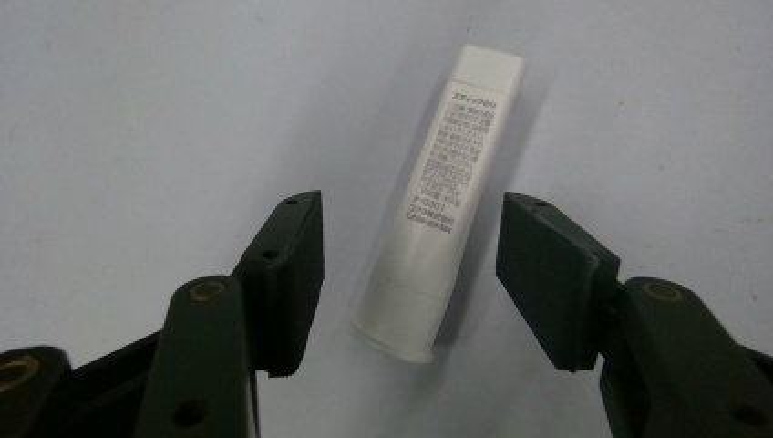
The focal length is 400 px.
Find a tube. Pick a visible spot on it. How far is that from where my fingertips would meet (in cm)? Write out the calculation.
Where the fingertips would meet: at (421, 226), depth: about 11.2 cm
Tube: at (396, 323), depth: about 10.7 cm
Ahead = object depth - fingertip depth = 10.7 - 11.2 = -0.5 cm
Right of the fingertips: about -0.7 cm
Down from the fingertips: about 2.6 cm
Distance = sqrt(ahead^2 + right^2 + down^2) = sqrt((-0.5)^2 + (-0.7)^2 + 2.6^2) = 2.7 cm
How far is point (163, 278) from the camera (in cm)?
15.4
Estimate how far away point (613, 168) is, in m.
0.122
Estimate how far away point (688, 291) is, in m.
0.069
